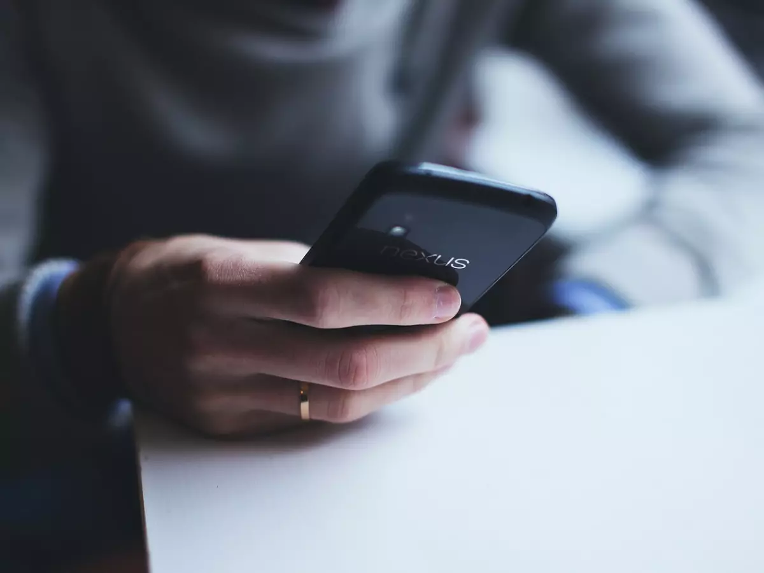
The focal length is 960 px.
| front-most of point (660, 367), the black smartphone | the black smartphone |
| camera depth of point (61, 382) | 16.9 inches |
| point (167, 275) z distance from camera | 15.3 inches |
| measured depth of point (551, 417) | 16.1 inches |
